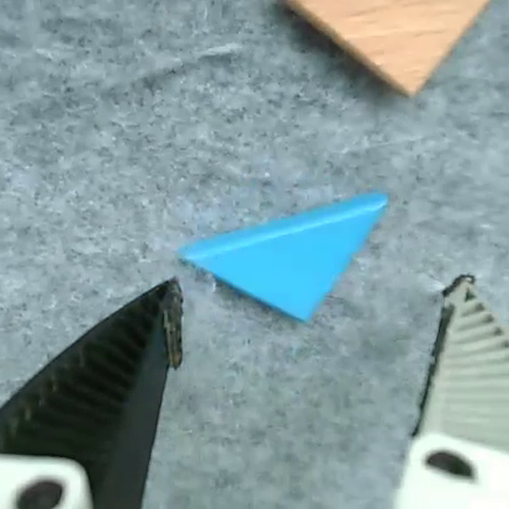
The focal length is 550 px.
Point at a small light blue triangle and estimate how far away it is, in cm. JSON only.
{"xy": [290, 254], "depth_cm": 12.8}
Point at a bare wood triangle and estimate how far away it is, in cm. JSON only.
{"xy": [403, 12], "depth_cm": 10.9}
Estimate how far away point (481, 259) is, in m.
0.133
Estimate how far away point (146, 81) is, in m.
0.123
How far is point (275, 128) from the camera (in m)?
0.125
